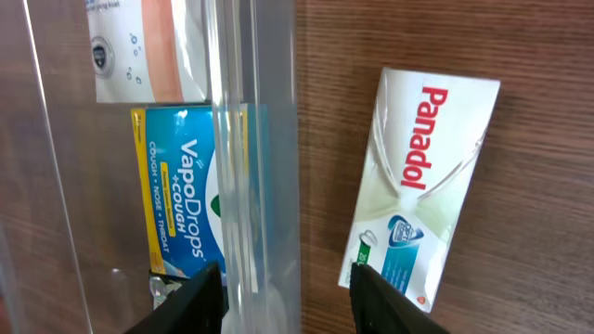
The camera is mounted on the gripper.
> Compute the distance between the fingertips and the white Panadol box seen at (433, 107).
9.7 cm
